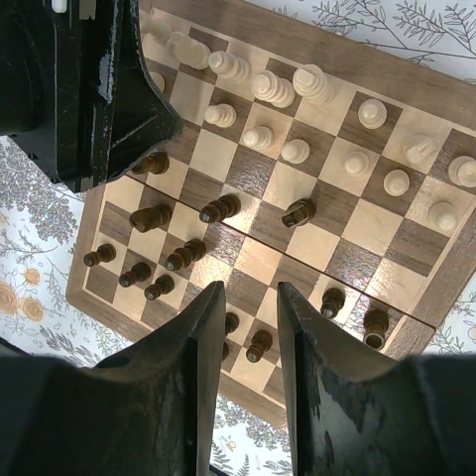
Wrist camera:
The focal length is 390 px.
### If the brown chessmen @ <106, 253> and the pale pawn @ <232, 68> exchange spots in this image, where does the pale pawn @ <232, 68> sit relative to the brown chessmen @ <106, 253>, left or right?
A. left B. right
A

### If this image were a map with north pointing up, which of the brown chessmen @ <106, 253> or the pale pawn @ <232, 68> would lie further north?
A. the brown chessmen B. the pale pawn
B

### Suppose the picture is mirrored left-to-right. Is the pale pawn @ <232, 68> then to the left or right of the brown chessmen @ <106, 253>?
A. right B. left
B

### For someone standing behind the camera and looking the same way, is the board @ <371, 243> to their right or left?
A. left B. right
B

